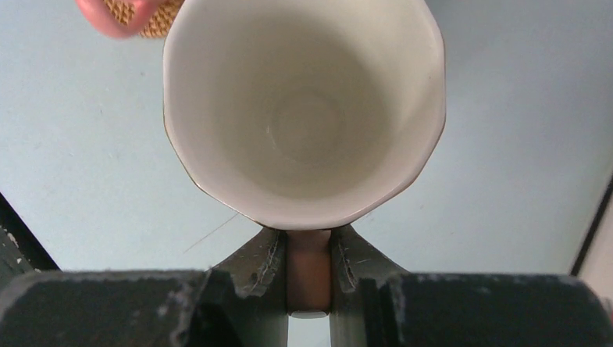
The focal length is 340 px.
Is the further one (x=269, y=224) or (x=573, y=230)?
(x=573, y=230)

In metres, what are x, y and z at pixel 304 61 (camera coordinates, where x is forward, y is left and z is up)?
(0.138, 0.001, 0.046)

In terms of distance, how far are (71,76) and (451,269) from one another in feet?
1.117

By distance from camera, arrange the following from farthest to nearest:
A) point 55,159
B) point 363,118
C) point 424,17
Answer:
point 55,159, point 363,118, point 424,17

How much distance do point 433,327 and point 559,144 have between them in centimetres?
28.0

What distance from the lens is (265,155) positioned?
5.80 inches

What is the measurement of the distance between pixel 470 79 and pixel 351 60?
0.162 metres

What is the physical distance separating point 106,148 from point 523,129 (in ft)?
1.072

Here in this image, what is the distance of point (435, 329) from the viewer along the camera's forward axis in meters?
0.031

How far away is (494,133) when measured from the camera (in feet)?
0.817

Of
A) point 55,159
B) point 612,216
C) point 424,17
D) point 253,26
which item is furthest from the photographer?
point 55,159

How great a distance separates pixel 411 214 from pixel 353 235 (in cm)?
16.6

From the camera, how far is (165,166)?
0.270 meters

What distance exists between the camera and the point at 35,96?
0.278m

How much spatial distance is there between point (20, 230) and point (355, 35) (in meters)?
0.324

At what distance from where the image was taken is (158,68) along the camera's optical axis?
0.268m

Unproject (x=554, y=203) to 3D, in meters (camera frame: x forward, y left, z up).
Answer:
(0.247, -0.186, -0.022)

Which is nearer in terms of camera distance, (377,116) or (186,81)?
(186,81)

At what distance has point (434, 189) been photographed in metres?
0.254

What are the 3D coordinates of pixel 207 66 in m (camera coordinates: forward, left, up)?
(0.108, 0.032, 0.034)

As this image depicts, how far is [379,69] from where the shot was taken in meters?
0.122

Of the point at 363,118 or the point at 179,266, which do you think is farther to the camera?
the point at 179,266

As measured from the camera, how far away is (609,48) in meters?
0.241
